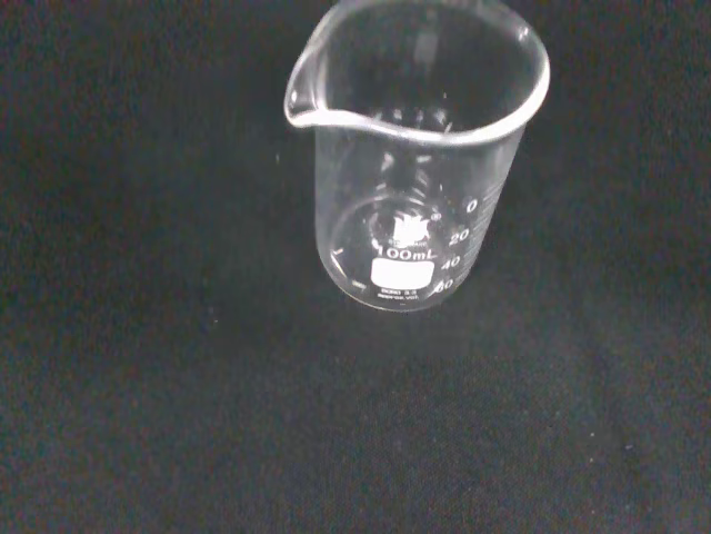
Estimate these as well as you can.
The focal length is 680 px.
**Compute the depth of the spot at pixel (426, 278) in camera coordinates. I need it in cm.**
18.6 centimetres.

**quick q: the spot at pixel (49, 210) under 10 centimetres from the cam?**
No.

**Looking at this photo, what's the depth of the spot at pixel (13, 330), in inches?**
7.6 inches.

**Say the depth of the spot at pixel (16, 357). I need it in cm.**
18.8 centimetres.

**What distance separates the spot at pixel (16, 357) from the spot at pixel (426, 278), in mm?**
114 millimetres.

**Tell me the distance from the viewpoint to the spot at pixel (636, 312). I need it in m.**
0.204 metres.

